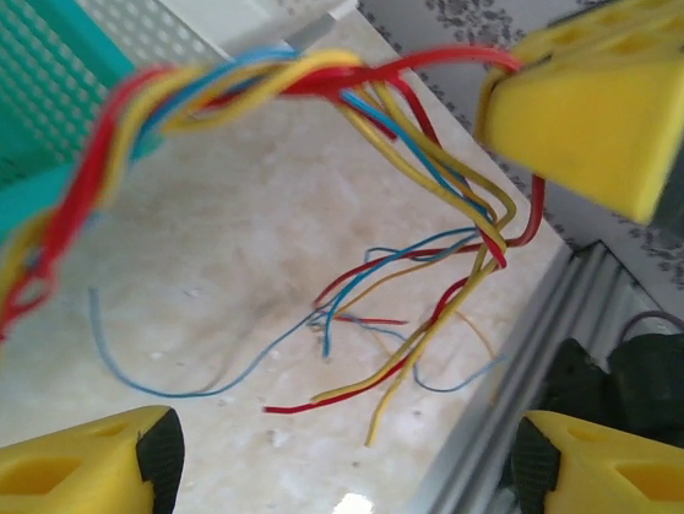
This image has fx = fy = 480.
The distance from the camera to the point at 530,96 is ten centimetres.
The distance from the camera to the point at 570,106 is ten centimetres.
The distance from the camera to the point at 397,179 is fifty-one centimetres.
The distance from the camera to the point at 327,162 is forty-seven centimetres.
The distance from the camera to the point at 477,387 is forty-three centimetres.
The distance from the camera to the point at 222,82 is ten centimetres.
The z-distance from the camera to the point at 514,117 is ten centimetres.
